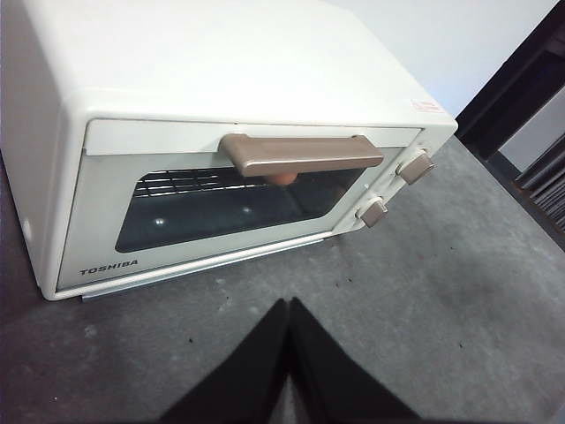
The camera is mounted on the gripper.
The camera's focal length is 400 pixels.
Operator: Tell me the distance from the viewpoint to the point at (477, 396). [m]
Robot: 0.469 meters
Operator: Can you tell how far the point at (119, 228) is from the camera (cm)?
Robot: 26.4 centimeters
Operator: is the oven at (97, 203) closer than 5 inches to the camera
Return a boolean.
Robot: false
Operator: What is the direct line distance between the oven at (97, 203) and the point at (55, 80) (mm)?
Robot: 72 millimeters
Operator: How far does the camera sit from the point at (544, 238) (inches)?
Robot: 34.2 inches
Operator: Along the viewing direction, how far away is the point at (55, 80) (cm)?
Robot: 18.7 centimeters
